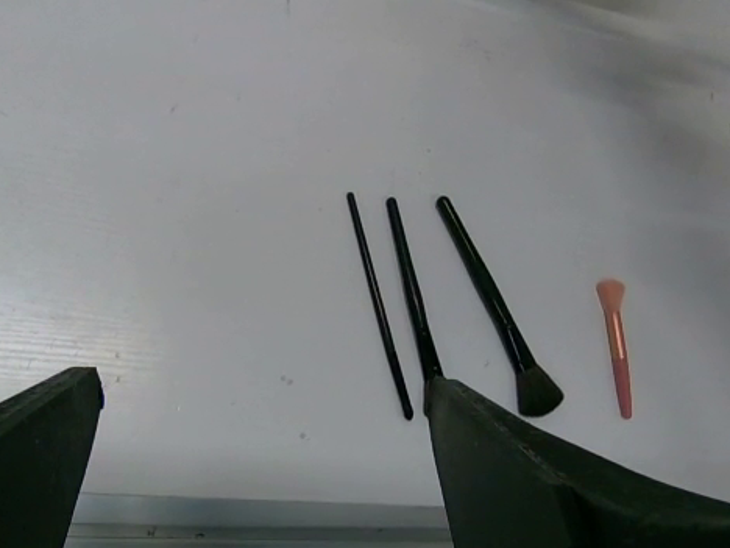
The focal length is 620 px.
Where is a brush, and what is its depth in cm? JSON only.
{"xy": [609, 289], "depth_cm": 52.1}
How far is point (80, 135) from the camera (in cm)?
42.1
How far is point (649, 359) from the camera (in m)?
0.524
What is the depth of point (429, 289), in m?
0.476
